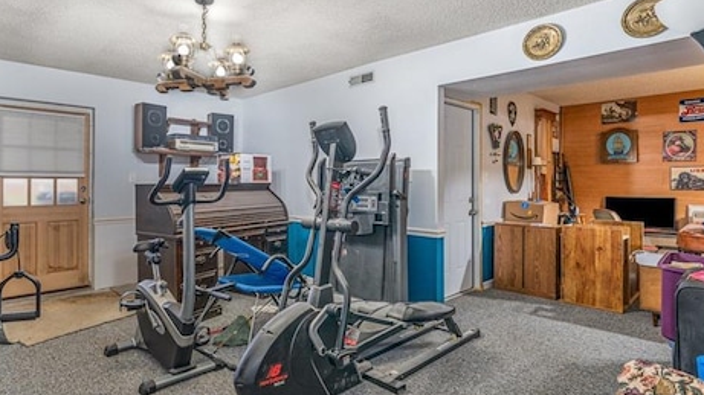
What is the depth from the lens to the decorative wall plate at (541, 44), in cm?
330.5
